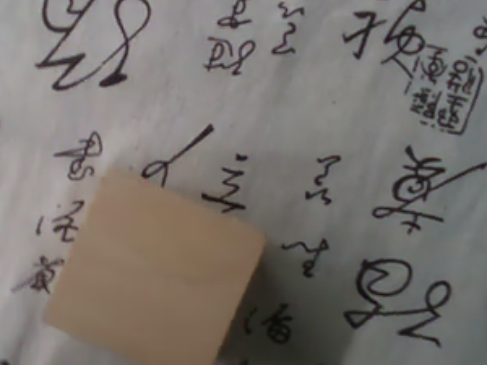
Seen from the camera, the block lies at a depth of 25.0 centimetres.
The true width of the block is 6.1 centimetres.
